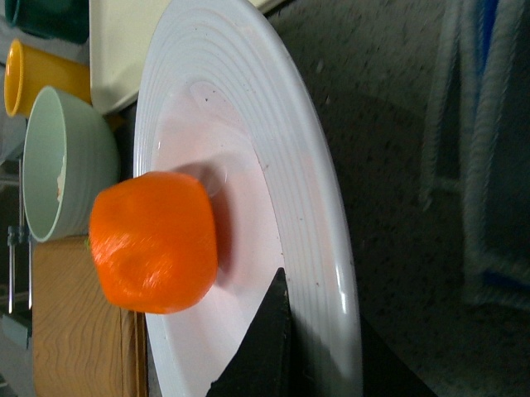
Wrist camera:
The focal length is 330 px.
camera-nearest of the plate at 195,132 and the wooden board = plate
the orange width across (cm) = 6
